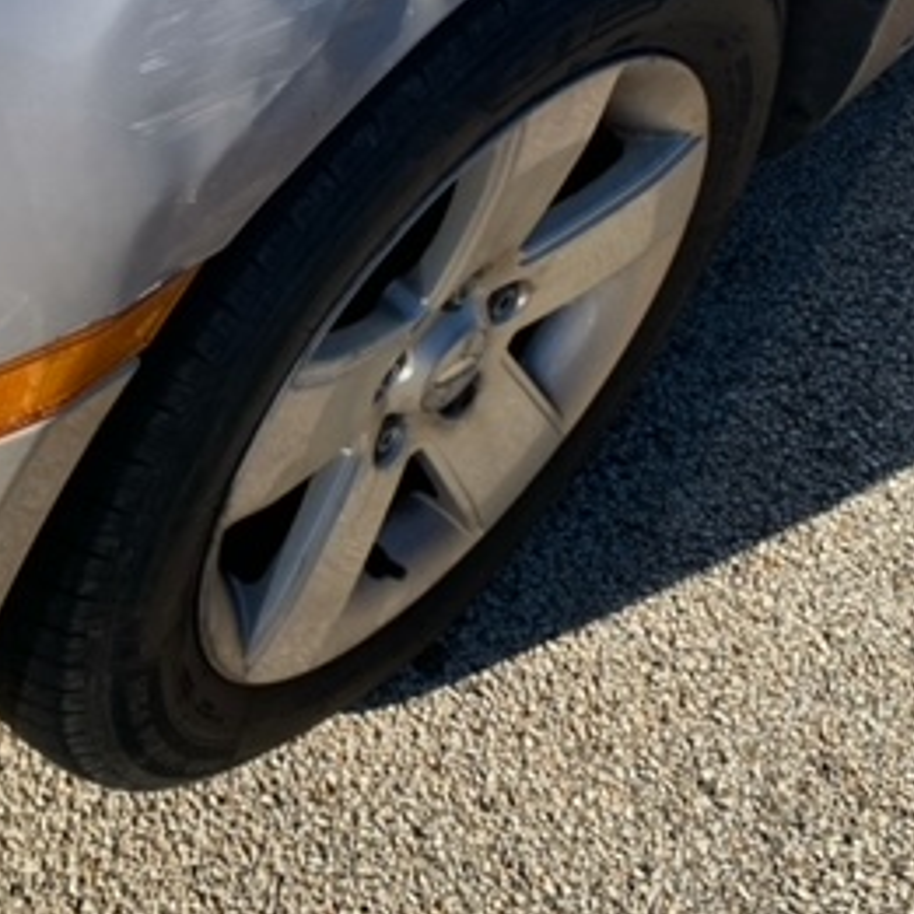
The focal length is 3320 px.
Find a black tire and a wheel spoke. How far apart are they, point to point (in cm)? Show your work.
Black tire: at (295, 302), depth: about 165.2 cm
Wheel spoke: at (316, 569), depth: about 185.9 cm
Difference in the image plane: about 16.0 cm
Depth difference = 185.9 - 165.2 = 20.7 cm
Total distance = sqrt(difference in the image plane^2 + depth difference^2) = sqrt(16.0^2 + 20.7^2) = 26.2 cm
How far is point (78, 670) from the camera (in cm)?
173.9
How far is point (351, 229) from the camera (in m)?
1.66
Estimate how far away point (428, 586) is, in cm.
197.3
